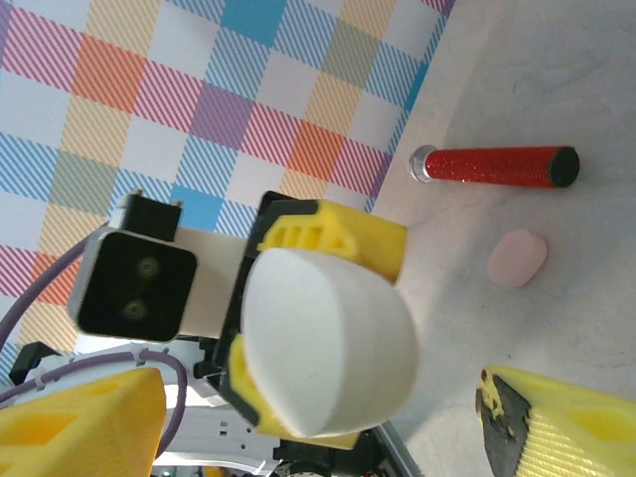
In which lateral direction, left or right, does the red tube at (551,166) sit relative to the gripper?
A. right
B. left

A

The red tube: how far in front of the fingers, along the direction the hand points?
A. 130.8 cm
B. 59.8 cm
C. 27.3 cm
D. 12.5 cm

C

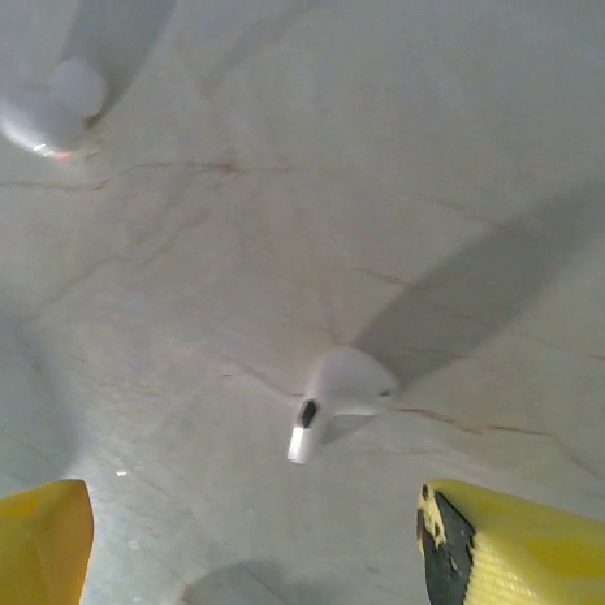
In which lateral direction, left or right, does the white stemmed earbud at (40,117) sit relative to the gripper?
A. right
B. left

B

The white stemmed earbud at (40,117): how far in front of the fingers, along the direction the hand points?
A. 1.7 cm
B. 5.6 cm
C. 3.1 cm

B

